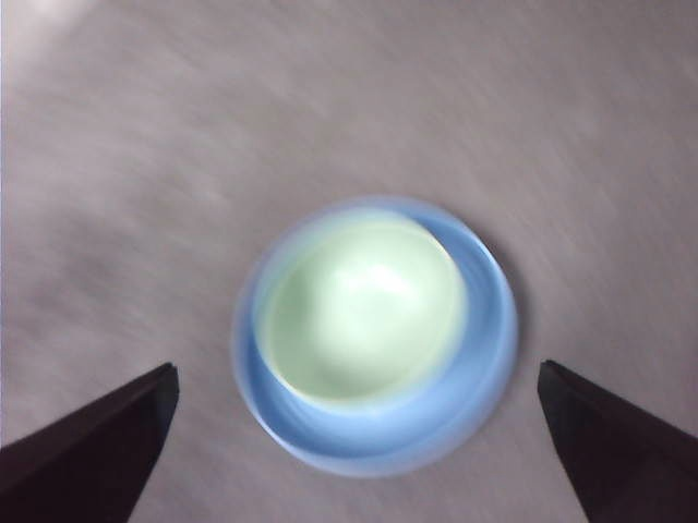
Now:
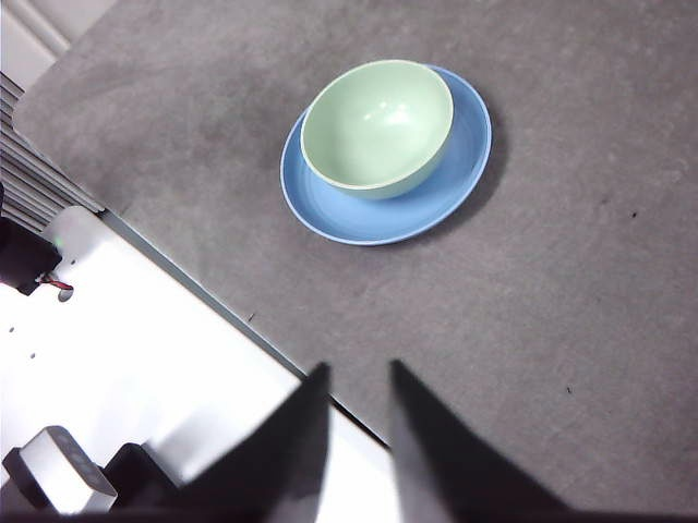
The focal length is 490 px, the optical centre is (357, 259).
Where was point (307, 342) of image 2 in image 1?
out of view
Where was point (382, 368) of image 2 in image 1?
out of view
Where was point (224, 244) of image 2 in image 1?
hidden
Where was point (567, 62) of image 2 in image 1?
[402, 156]
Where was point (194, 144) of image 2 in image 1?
[24, 317]
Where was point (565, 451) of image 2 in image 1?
out of view
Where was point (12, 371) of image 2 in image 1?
out of view
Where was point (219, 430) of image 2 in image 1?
out of view
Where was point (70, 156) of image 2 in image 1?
out of view
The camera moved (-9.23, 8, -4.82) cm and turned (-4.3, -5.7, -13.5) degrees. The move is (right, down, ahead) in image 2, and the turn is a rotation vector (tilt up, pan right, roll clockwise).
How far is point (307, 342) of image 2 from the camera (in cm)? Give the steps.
Match in image 1: out of view, so can't triangulate
Depth by eye ≈ 42.4 cm
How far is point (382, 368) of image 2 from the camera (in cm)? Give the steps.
Match in image 1: out of view, so can't triangulate
Depth by eye ≈ 39.5 cm
